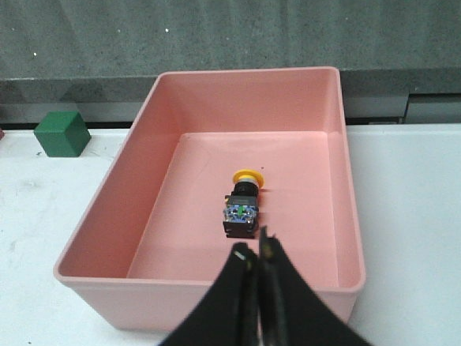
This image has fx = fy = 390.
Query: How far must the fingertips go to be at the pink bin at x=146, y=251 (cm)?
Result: 35.0 centimeters
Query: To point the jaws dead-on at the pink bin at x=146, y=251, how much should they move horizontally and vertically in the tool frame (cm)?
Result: Left: 12.1 centimeters / down: 17.5 centimeters
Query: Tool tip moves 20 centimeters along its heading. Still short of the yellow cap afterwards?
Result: Yes
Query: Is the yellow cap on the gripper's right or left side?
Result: Left
